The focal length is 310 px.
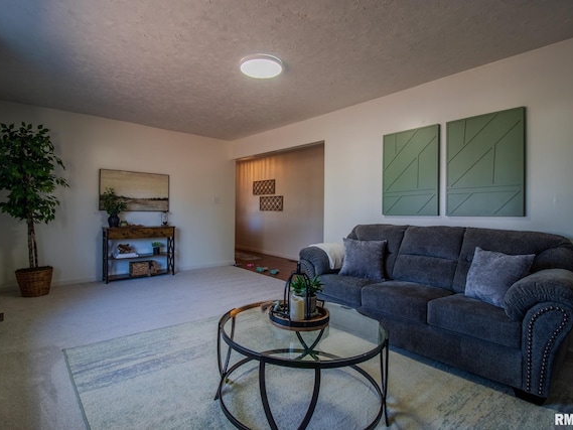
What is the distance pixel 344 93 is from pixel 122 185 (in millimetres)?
3633

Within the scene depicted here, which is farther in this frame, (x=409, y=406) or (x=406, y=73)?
(x=406, y=73)

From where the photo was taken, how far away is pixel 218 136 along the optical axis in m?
5.83

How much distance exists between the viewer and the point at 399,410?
1.75 m

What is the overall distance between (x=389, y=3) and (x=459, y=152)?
166 centimetres

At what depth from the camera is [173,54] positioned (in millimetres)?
2723

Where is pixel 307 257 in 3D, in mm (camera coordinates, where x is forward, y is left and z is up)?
(3258, -217, -438)

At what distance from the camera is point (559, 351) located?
6.10 feet

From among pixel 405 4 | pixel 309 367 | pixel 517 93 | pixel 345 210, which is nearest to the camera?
pixel 309 367

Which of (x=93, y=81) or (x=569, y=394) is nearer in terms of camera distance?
(x=569, y=394)

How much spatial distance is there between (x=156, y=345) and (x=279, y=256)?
5015 millimetres

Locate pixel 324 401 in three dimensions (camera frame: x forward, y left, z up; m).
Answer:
(1.83, -0.22, -1.08)

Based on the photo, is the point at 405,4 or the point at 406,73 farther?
the point at 406,73

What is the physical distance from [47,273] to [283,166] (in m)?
4.88

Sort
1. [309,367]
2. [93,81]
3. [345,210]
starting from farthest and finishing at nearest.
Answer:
1. [345,210]
2. [93,81]
3. [309,367]

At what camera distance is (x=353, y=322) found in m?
2.10

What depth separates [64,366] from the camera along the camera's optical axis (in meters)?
2.16

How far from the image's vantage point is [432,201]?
3.32m

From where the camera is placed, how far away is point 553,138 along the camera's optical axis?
261cm

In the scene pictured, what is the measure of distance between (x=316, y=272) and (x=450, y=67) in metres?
2.34

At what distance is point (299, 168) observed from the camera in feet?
22.8

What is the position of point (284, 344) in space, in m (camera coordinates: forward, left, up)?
(2.13, 0.01, -0.88)

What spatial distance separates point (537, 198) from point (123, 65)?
12.7 feet
